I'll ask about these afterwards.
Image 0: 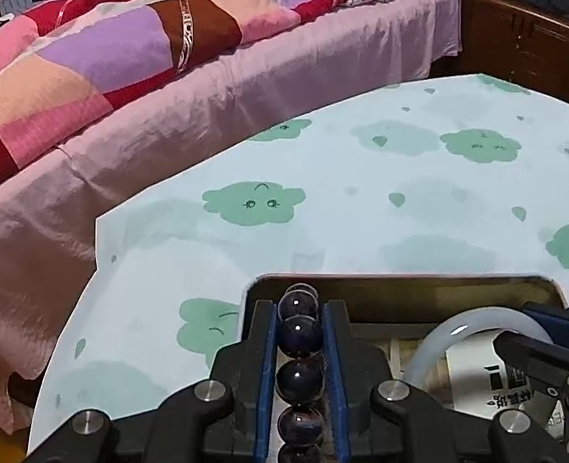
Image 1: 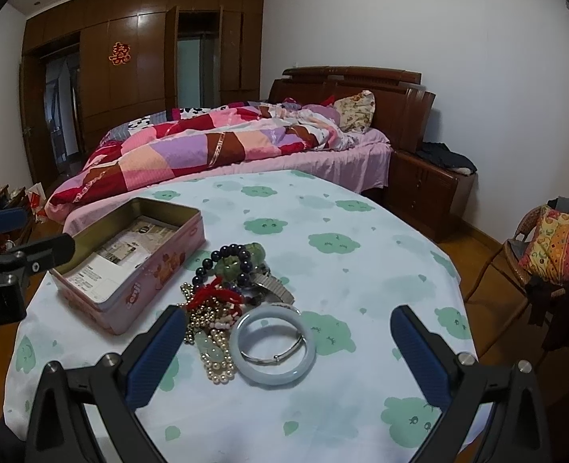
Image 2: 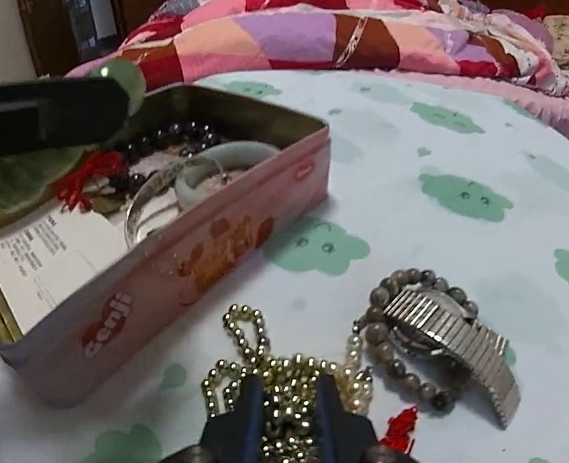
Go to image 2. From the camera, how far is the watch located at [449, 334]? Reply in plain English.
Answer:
Its depth is about 5.0 inches.
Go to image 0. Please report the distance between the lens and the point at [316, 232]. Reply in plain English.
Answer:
The depth is 9.5 inches.
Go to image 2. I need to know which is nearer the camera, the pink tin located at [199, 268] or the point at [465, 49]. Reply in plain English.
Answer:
The pink tin located at [199, 268] sits closer.
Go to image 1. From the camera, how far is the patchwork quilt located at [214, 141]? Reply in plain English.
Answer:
Close to 40.5 inches.
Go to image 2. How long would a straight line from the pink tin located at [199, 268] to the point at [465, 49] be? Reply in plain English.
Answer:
They're about 45.4 inches apart.
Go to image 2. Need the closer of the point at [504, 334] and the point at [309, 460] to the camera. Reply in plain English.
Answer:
It's the point at [309, 460].
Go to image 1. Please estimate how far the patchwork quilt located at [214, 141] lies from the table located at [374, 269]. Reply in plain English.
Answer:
It's about 38.2 inches.
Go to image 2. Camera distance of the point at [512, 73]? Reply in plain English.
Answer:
36.9 inches, roughly.
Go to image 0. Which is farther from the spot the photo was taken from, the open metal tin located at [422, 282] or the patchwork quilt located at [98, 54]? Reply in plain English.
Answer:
That would be the patchwork quilt.
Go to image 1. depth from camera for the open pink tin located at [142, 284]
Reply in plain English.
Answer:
It's about 8.7 inches away.
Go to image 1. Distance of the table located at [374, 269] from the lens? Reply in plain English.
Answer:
11.4 inches.
